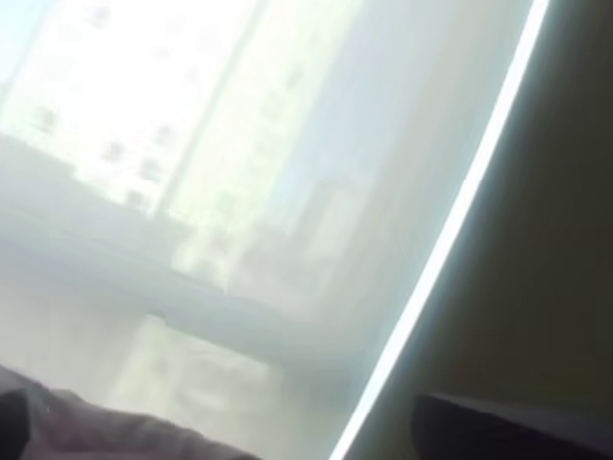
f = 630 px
Prompt: Find the depth of the point at (x=348, y=304). Reply in plain English.
Response: Estimated at 77.4 centimetres.

Prompt: The point at (x=368, y=410) nearer to the lens than the point at (x=160, y=10)?
Response: no

Prompt: In this photo, does the point at (x=200, y=404) lie less than 40 centimetres from the point the shot was taken from?
Response: no

Prompt: How far is the point at (x=346, y=142) from me, looking through this camera? Reply in plain English.
Response: The point at (x=346, y=142) sits about 73.1 centimetres away.

Prompt: Say how far the point at (x=160, y=10) is from the point at (x=346, y=142). Reply in plain English.
Response: Around 26.2 centimetres.

Prompt: Camera distance of the point at (x=590, y=437)? Reply in plain English.
Response: The camera is 7.2 centimetres from the point at (x=590, y=437).

Prompt: The point at (x=200, y=404) is how far from the point at (x=348, y=304)? Reply in plain English.
Response: Around 21.8 centimetres.

Prompt: How far does the camera sit from the point at (x=370, y=199)? Reply in plain English.
Response: It's roughly 75.8 centimetres from the lens.

